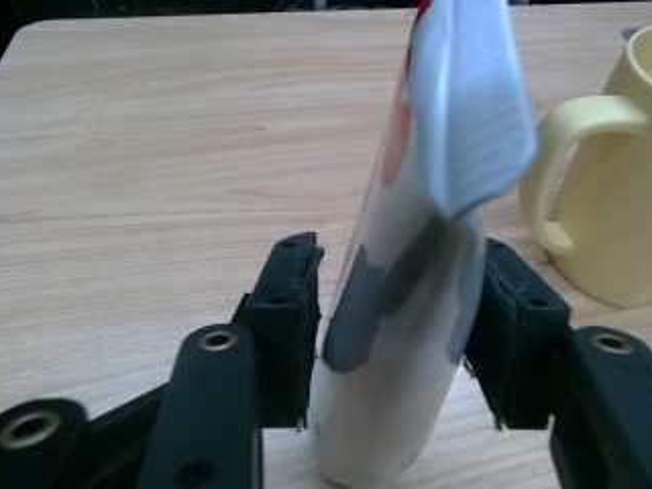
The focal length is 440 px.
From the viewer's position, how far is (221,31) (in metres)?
0.374

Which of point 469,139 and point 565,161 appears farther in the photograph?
point 565,161

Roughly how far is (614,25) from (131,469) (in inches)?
21.01

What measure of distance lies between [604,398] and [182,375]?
2.26 inches

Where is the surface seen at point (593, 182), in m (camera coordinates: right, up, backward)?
(0.112, 0.026, -0.179)

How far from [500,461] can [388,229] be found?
0.133 m

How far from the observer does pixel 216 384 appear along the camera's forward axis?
0.061 meters

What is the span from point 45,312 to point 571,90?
1.222ft

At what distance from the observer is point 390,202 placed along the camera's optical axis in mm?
69

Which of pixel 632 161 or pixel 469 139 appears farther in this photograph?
pixel 632 161

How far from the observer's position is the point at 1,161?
25.8cm

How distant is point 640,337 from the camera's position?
195 mm

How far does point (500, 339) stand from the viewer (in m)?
0.079

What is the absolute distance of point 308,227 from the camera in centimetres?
23.2

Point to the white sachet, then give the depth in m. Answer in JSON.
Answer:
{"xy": [412, 267], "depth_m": 0.070}

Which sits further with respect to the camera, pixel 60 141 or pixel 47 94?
pixel 47 94

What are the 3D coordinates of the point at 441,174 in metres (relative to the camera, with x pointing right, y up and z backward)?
(0.016, 0.010, -0.061)

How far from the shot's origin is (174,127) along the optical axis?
0.285m
